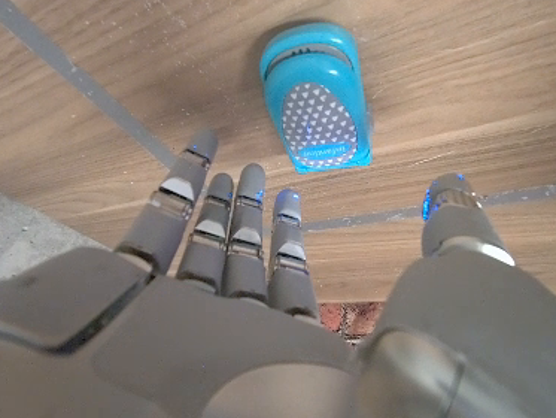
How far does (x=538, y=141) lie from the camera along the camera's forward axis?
0.213 m

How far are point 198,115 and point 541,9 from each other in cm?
19.3

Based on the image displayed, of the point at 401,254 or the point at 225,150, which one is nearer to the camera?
the point at 225,150

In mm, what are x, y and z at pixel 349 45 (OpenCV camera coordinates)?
(34, -70, 157)

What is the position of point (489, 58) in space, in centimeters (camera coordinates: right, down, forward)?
(11.0, -7.1, 17.2)

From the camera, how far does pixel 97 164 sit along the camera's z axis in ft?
0.970

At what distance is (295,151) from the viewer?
0.657ft

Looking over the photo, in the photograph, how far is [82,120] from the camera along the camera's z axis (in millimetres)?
250

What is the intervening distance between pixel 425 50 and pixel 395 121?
0.048 metres

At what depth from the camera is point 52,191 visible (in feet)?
1.141

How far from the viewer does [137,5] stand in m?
0.173

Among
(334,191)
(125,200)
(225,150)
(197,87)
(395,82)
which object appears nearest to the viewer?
(395,82)

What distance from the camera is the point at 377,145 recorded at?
23.5cm

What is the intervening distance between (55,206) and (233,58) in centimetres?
30.1

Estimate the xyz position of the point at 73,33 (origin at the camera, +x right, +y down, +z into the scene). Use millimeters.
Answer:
(-114, -90, 191)

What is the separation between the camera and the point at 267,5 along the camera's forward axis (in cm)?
16.5

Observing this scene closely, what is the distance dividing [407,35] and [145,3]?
133 millimetres

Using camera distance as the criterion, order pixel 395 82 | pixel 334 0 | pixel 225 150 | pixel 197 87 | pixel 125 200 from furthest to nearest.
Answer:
pixel 125 200 > pixel 225 150 > pixel 197 87 > pixel 395 82 > pixel 334 0

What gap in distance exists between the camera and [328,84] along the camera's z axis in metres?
0.160

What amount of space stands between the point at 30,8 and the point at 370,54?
18.2 cm

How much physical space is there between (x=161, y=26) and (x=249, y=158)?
106mm

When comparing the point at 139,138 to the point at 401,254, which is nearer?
the point at 139,138
